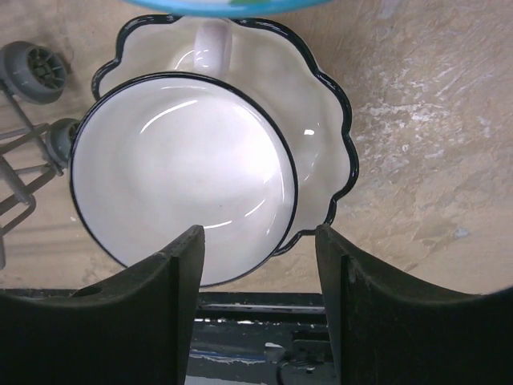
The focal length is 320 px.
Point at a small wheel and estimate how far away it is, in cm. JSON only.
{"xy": [33, 72], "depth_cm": 18.0}
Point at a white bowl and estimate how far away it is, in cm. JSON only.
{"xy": [175, 151], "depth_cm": 15.5}
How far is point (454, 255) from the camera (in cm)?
21.9
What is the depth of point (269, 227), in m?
0.15
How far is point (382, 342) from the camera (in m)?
0.07
